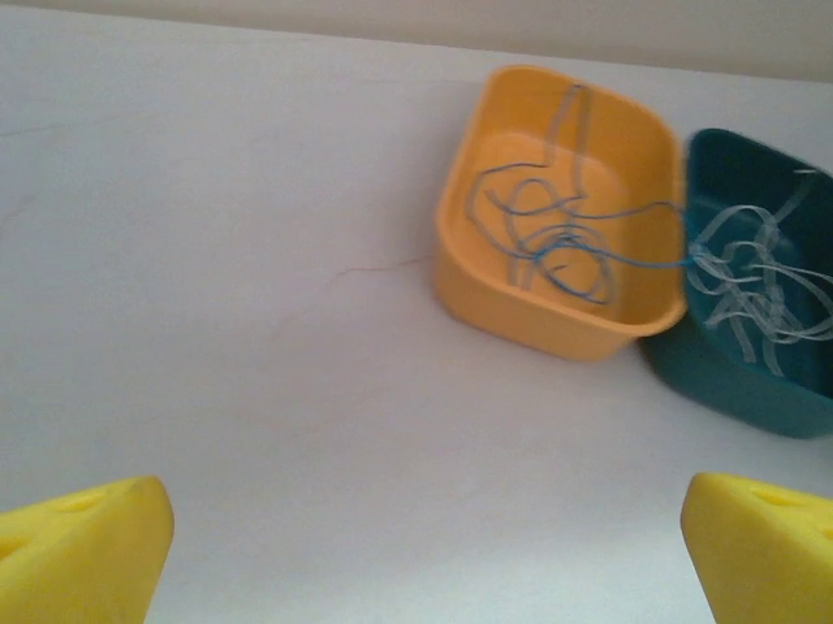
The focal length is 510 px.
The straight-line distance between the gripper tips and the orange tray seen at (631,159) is 43.0 centimeters.
